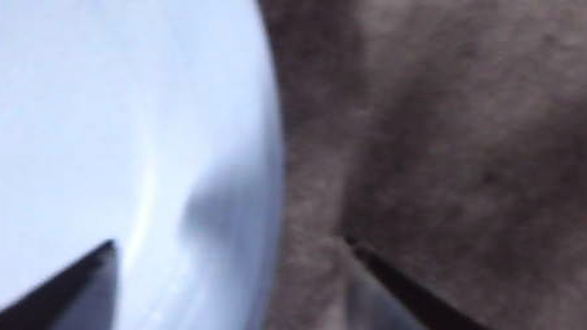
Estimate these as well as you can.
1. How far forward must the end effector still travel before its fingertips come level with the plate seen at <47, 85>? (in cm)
approximately 4.0 centimeters
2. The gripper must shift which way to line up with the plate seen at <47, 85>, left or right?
left
